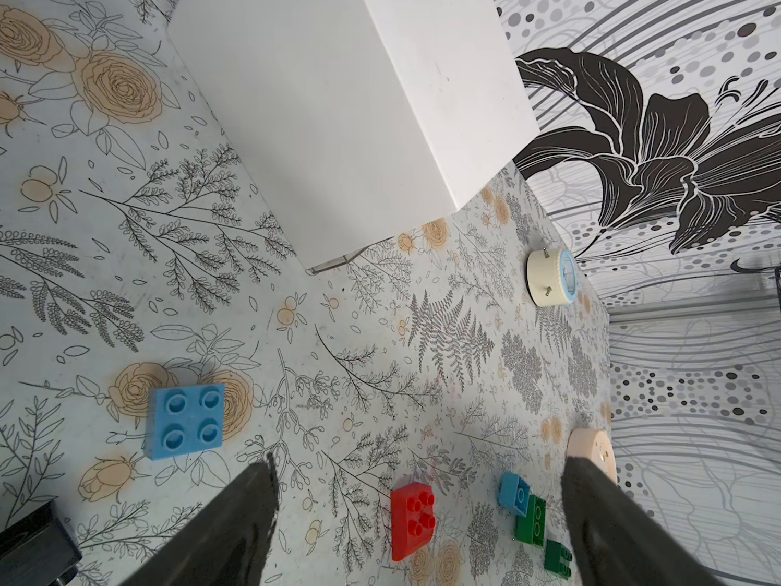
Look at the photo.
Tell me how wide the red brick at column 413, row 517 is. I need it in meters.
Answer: 0.036 meters
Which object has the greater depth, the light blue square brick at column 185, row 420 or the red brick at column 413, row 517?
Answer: The red brick
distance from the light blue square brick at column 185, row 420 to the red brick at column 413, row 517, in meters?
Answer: 0.194 meters
